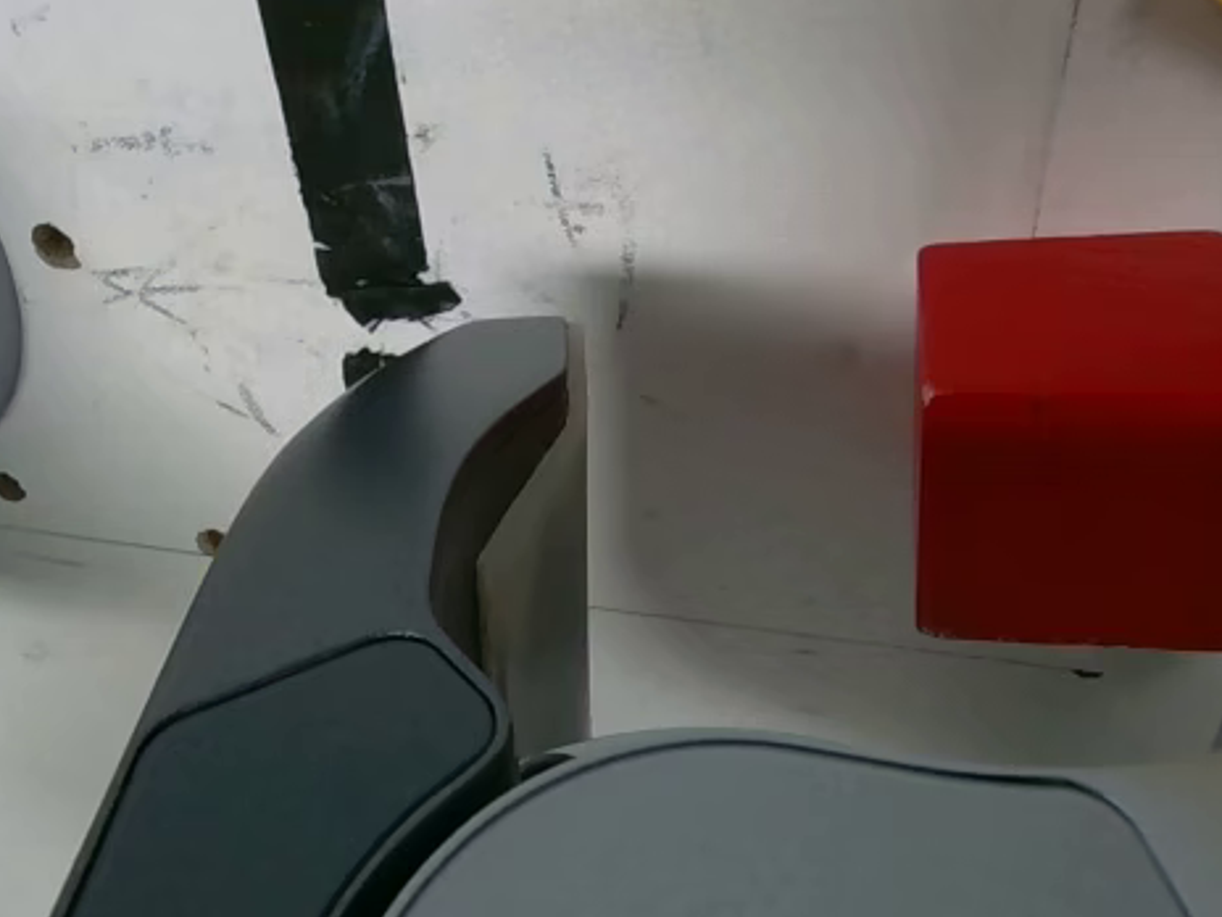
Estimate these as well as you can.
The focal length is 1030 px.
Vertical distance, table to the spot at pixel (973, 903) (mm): 109
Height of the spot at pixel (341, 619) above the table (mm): 93
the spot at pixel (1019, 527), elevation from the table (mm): 47
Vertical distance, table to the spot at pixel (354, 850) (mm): 111
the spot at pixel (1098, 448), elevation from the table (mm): 47
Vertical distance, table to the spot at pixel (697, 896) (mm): 111
